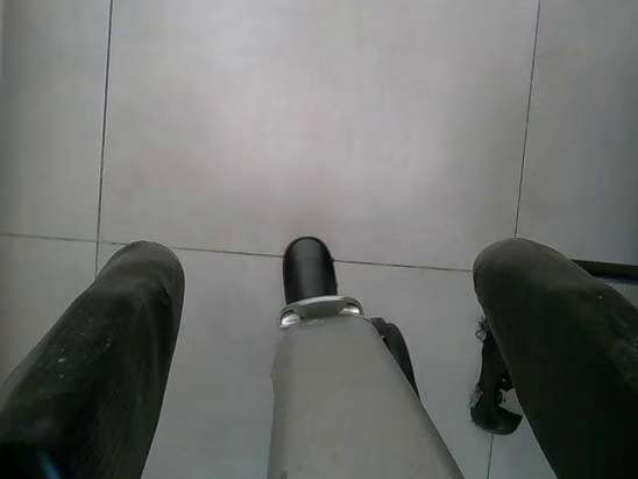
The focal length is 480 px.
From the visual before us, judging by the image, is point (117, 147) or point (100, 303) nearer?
point (100, 303)

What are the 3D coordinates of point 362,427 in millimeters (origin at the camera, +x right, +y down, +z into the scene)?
(17, 74, 187)

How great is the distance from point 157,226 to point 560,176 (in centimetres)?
55.0

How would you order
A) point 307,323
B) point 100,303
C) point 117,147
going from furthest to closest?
point 117,147 → point 307,323 → point 100,303

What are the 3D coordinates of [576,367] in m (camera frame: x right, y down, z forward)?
(0.038, 0.019, 0.072)

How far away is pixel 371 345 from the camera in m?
0.265

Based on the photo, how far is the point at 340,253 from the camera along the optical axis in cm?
64.5

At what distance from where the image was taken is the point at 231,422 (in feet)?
2.104

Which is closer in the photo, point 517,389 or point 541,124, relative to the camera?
point 517,389

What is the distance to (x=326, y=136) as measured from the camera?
24.91 inches

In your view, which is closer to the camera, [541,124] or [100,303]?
[100,303]

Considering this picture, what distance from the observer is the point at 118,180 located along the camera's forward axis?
2.038ft

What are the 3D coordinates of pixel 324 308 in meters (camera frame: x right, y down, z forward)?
(0.004, 0.051, 0.351)

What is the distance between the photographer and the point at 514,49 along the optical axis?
640 mm

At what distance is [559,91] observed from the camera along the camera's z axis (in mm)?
650

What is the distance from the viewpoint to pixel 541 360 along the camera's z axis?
0.081m

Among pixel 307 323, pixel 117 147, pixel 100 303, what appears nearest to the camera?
pixel 100 303

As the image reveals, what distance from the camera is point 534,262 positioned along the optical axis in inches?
3.56

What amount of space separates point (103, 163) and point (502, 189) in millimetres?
538

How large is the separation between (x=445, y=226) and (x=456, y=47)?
0.782ft

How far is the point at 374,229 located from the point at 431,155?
124mm

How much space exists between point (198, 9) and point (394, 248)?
1.335 feet

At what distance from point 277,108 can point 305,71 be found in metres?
0.061
